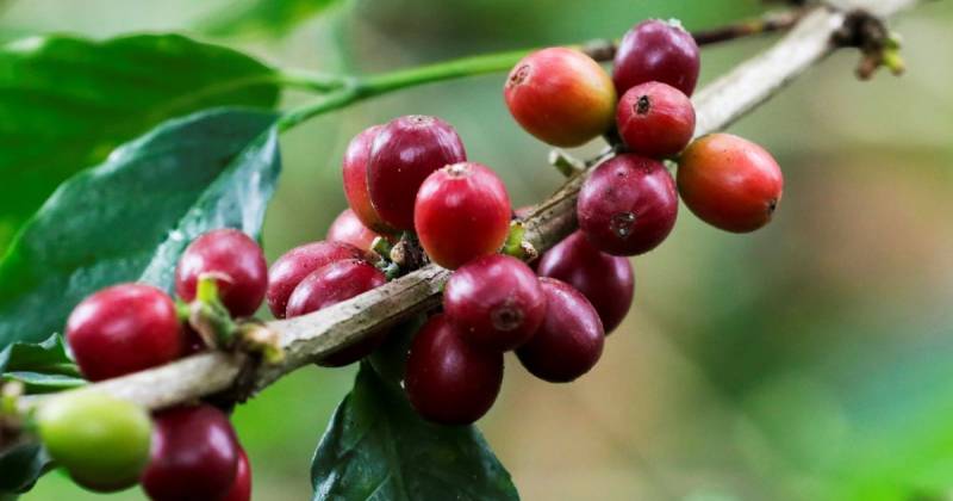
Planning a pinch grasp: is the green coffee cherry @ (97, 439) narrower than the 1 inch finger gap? yes
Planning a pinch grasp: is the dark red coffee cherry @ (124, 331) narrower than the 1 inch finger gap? yes
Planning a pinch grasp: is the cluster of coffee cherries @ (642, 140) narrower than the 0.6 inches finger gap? no
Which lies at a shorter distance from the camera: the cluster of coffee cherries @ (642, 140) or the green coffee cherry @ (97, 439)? green coffee cherry
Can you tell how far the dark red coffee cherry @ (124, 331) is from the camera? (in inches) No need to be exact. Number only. 7
